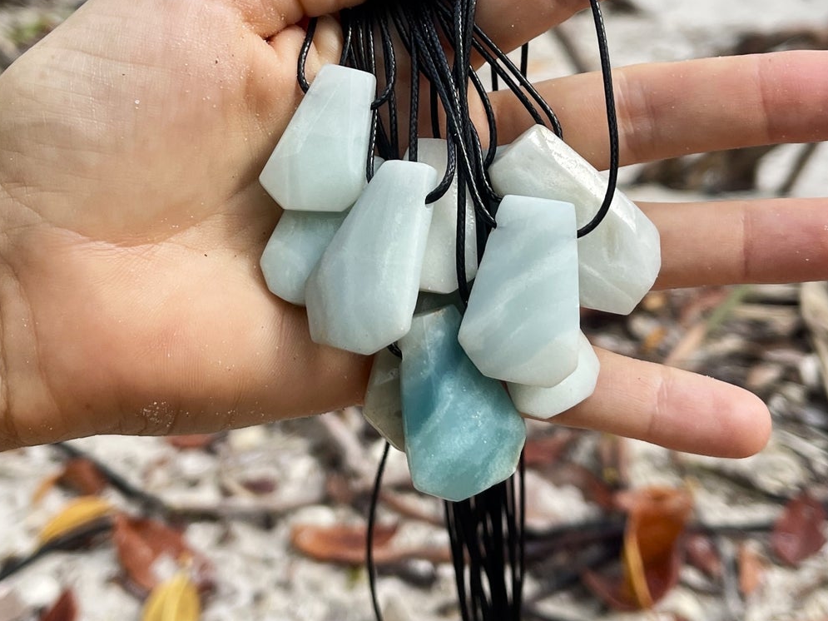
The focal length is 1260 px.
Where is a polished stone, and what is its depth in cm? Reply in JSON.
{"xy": [454, 412], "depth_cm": 23.3}
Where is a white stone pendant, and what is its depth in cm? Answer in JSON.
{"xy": [374, 261], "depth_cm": 23.2}
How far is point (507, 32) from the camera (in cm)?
26.5
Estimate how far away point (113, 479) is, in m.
0.317
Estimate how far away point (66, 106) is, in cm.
24.1
